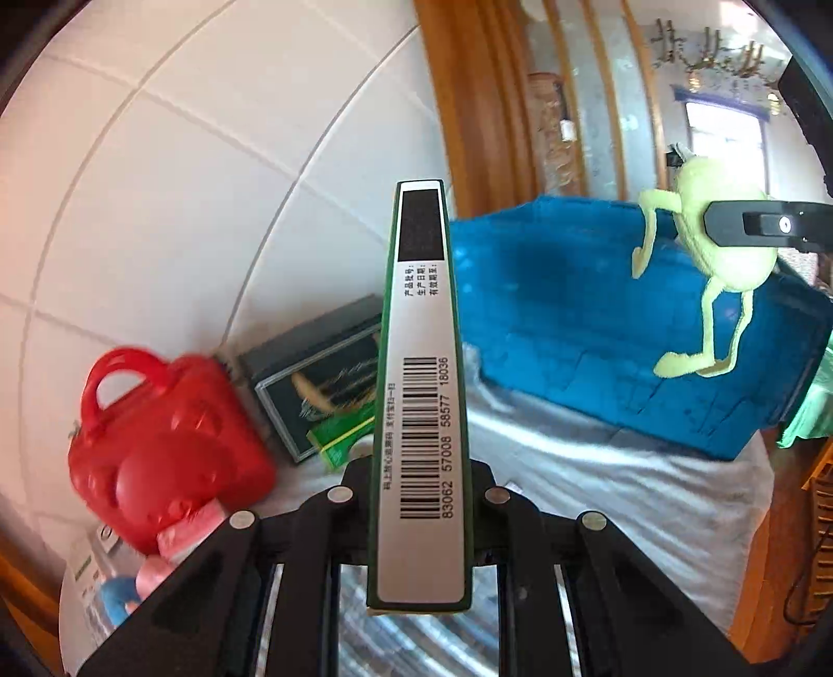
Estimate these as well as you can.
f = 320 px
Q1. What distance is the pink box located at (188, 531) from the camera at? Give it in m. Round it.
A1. 0.28 m.

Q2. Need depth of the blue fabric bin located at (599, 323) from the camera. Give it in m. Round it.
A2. 0.34 m.

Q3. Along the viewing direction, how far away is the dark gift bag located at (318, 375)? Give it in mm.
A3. 460 mm.

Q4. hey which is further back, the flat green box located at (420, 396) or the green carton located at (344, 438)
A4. The green carton.

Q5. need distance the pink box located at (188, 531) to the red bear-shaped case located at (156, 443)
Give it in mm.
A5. 121 mm.

